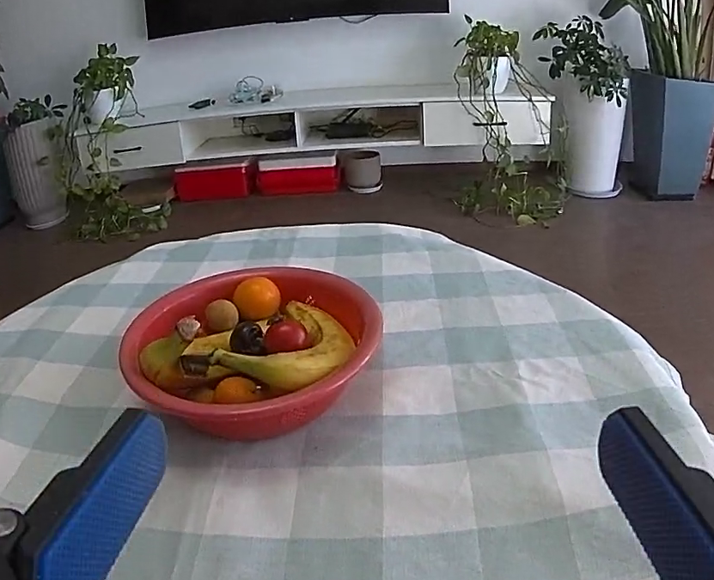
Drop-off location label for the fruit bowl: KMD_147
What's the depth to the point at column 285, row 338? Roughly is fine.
0.4 meters.

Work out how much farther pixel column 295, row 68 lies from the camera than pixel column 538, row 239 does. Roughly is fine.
0.5 meters.

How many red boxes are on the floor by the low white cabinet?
There are two red boxes by the cabinet.

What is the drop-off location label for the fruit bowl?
The drop-off location label for the fruit bowl is KMD_147.

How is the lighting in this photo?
Soft, even indoor light

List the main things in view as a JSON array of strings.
["bowl of fruit", "checked tablecloth", "table", "TV cabinet", "television", "potted plants", "red boxes", "gripper fingers"]

